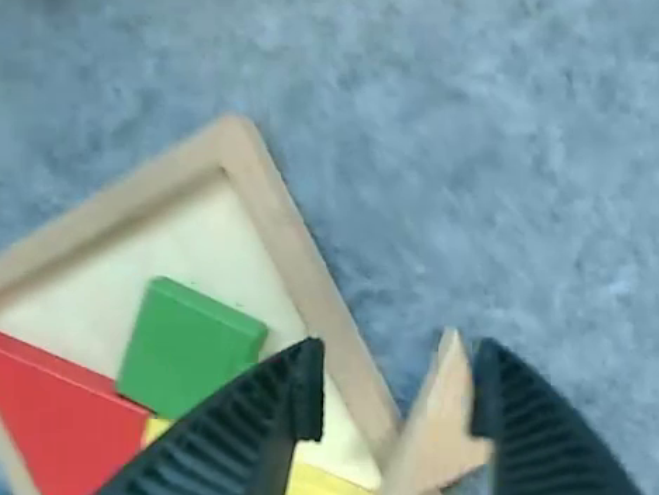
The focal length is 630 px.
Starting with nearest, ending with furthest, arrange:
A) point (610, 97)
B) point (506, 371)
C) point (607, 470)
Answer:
point (607, 470) < point (506, 371) < point (610, 97)

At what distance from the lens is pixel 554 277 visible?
152mm

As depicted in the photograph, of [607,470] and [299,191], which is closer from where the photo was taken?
[607,470]

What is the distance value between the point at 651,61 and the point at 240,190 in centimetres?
10.2

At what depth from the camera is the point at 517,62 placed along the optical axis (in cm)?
14.7

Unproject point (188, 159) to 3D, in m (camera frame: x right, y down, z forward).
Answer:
(-0.037, -0.023, 0.167)

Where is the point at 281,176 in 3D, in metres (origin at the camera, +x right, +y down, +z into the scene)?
(-0.013, -0.019, 0.169)

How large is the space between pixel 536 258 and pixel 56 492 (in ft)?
0.51

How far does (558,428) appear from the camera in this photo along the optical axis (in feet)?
0.32

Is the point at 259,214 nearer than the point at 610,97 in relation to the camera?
No

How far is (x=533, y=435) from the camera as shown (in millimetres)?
96

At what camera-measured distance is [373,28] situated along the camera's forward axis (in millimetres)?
157

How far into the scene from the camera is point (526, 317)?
155 mm

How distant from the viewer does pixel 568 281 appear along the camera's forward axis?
0.15 meters

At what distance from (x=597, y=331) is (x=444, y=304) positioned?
37mm

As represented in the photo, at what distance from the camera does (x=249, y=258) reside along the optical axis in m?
0.17

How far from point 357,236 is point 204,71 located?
6.1cm
